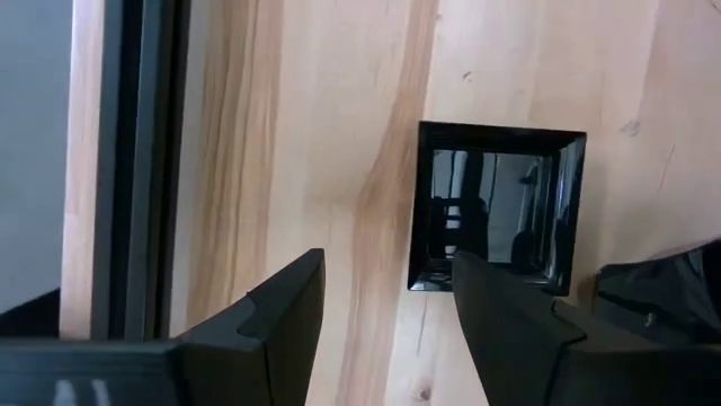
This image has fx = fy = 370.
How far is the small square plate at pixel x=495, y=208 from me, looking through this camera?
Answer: 14.5 centimeters
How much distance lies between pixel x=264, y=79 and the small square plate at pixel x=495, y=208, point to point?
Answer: 10.5 centimeters
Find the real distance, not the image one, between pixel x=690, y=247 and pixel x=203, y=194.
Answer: 20.4 centimeters
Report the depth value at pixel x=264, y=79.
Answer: 14.4 centimeters
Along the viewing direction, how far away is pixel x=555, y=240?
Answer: 14.3 centimeters
